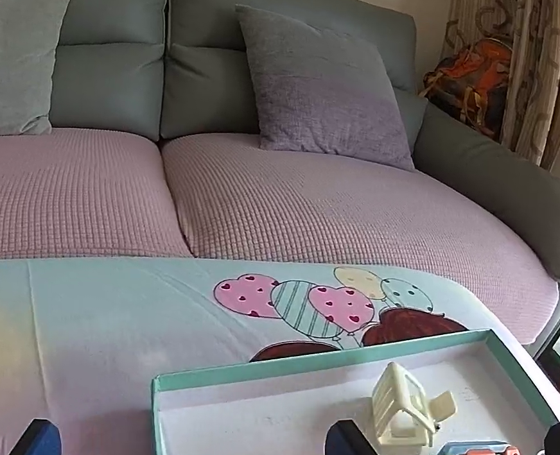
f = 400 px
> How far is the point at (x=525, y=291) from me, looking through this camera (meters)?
Looks like 0.653 meters.
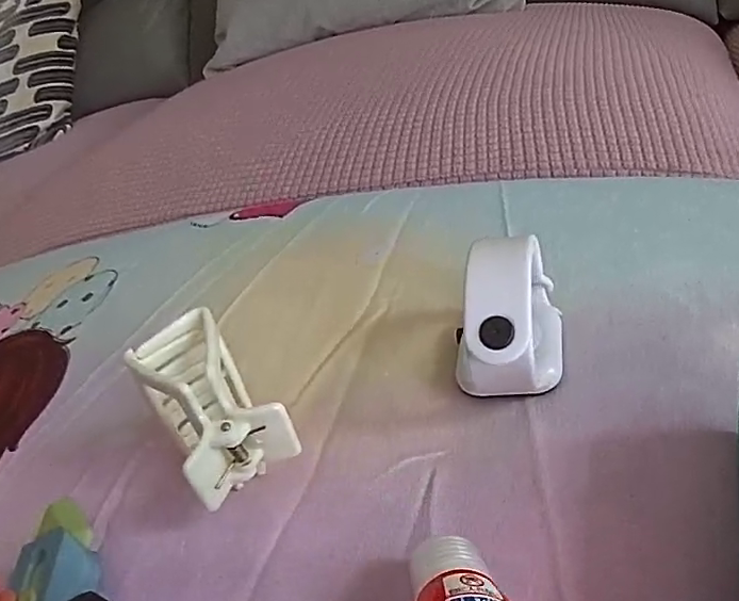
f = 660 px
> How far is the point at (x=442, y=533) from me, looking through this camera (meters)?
Looks like 0.168 meters.
